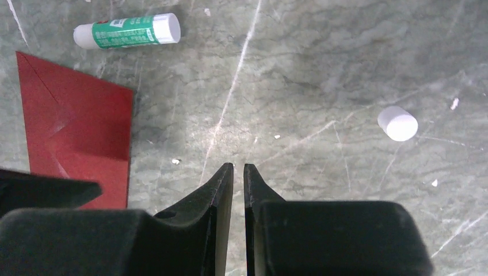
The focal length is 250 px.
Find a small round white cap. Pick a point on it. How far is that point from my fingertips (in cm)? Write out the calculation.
Where the fingertips would meet: at (238, 168), depth ~ 14.9 cm
Small round white cap: at (397, 123), depth ~ 16.9 cm
Ahead = object depth - fingertip depth = 16.9 - 14.9 = 2.0 cm
Right of the fingertips ~ 10.8 cm
Down from the fingertips ~ -2.7 cm
Total distance = sqrt(ahead**2 + right**2 + down**2) = sqrt(2.0**2 + 10.8**2 + (-2.7)**2) = 11.3 cm
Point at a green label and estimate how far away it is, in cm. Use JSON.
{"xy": [126, 31], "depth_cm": 17.3}
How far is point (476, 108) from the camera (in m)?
0.176
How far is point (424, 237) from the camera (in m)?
0.225
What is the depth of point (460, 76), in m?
0.170
